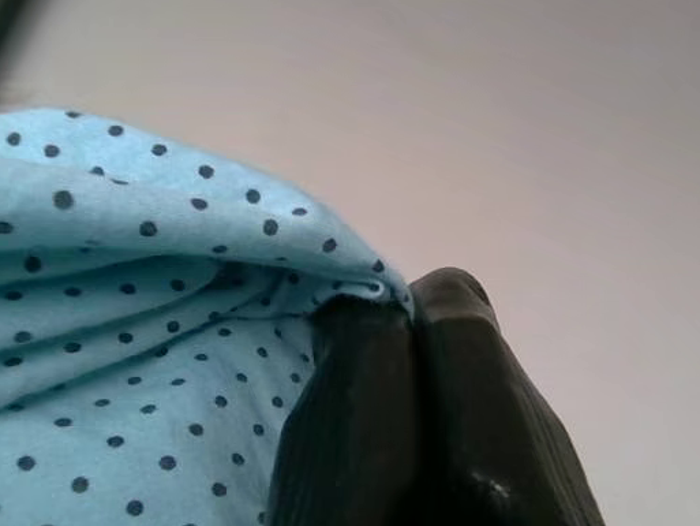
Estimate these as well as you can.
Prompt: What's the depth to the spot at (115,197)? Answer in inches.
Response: 2.8 inches.

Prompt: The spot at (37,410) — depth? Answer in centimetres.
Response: 8.2 centimetres.

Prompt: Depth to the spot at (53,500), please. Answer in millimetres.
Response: 74 millimetres.

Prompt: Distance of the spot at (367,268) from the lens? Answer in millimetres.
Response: 79 millimetres.

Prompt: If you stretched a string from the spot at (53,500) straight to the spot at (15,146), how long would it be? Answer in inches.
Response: 1.9 inches.

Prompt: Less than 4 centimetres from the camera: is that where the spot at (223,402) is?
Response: No.

